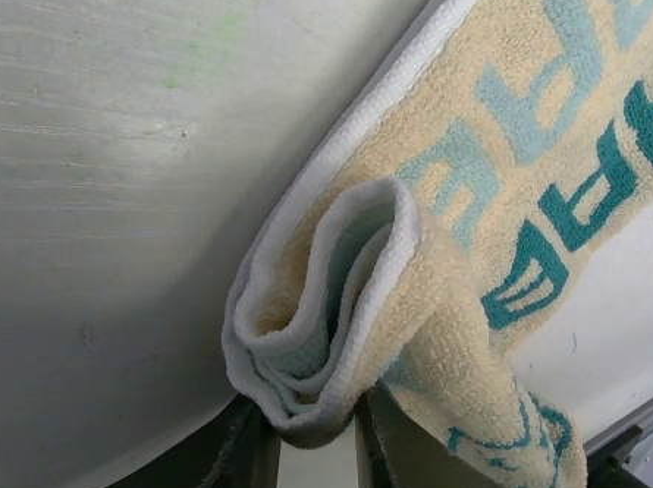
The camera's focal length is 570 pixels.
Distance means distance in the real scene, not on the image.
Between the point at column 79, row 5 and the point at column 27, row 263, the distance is 4.3 centimeters.
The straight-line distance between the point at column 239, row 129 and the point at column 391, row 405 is 6.1 centimeters.
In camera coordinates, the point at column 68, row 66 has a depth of 8.9 centimeters.
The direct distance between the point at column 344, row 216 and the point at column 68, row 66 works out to 5.3 centimeters.
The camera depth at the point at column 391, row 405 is 11.0 centimeters.
